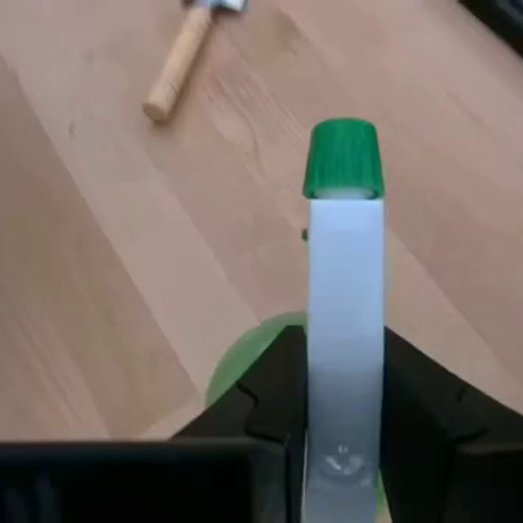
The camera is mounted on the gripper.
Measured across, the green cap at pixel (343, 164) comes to 15 millimeters.
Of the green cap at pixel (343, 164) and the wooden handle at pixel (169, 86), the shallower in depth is the green cap.
